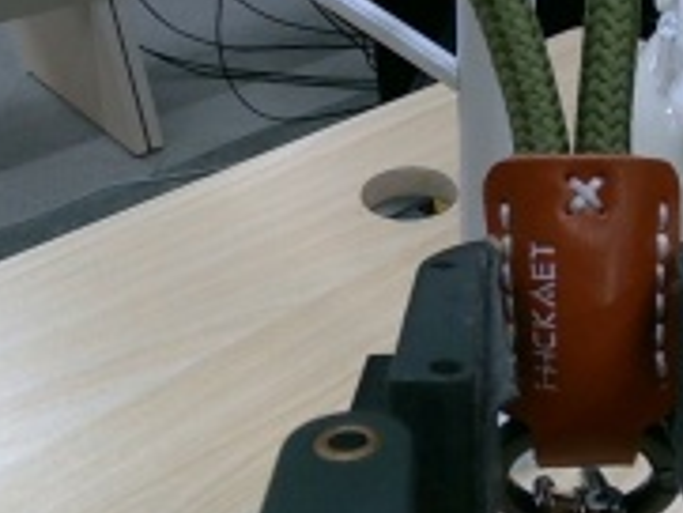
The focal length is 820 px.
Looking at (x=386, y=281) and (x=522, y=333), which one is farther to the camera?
(x=386, y=281)

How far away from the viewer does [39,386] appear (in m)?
0.338

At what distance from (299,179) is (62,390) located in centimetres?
15.9

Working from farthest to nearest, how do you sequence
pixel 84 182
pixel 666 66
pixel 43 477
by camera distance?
pixel 84 182 → pixel 43 477 → pixel 666 66

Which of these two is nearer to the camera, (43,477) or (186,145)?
(43,477)

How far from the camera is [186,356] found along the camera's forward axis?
34.1 centimetres

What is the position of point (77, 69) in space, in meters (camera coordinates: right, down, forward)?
(-0.504, -0.369, 1.762)

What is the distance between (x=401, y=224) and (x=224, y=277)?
85mm

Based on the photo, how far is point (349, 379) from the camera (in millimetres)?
322

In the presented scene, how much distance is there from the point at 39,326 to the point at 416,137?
212 mm

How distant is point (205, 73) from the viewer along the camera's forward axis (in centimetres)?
192.3

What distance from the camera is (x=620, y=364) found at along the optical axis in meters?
0.093

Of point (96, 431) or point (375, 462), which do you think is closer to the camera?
point (375, 462)

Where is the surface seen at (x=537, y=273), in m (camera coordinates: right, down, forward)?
(0.023, 0.002, 0.095)

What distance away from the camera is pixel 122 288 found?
379mm

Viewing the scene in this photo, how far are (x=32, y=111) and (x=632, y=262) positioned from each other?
1.922m

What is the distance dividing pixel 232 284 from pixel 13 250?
1204 mm

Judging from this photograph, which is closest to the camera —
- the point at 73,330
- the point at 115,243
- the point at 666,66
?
the point at 666,66

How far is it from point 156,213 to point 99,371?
0.107 metres

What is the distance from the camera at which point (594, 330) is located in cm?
9.3

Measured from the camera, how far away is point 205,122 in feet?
5.753

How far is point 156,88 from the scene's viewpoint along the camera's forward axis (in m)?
1.880

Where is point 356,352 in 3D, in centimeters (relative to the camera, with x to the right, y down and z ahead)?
(0.7, 3.8, 33.2)
